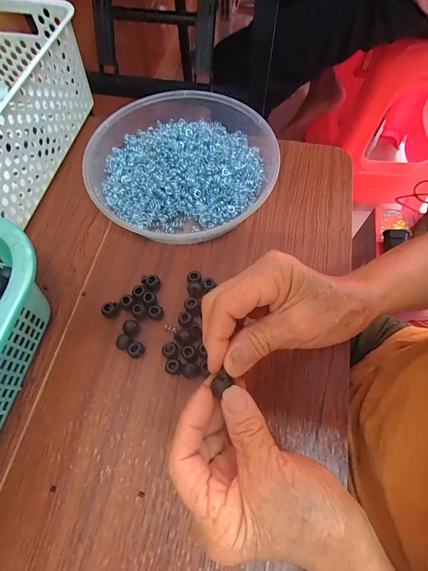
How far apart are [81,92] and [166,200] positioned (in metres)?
0.223

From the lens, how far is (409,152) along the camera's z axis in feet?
4.053

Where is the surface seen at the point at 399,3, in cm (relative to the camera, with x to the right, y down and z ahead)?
(34.0, -51.7, 55.0)

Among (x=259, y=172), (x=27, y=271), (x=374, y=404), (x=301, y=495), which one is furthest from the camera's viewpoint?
(x=259, y=172)

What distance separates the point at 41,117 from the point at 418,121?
4.510 ft

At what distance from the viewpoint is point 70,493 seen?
251mm

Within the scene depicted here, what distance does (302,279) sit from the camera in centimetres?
18.0

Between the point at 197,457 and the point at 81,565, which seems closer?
the point at 197,457

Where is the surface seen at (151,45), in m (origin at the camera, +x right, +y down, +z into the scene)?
(-0.263, -1.013, 1.262)

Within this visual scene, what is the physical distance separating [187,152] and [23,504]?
14.72 inches

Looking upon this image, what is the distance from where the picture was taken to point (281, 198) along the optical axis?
1.212 feet

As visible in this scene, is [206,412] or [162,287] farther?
[162,287]

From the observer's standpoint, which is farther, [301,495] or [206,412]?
[206,412]

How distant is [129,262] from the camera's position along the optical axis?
341 millimetres

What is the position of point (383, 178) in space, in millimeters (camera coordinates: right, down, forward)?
(496, -313, 873)

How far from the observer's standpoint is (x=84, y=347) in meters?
0.303

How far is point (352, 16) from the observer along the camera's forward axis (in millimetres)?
558

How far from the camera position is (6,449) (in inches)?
10.29

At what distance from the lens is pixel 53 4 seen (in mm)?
373

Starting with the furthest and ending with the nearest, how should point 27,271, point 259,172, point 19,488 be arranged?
point 259,172 → point 19,488 → point 27,271

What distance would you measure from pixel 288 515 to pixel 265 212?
0.292 metres

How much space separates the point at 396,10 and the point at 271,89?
281 mm

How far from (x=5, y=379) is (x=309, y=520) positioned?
248 mm
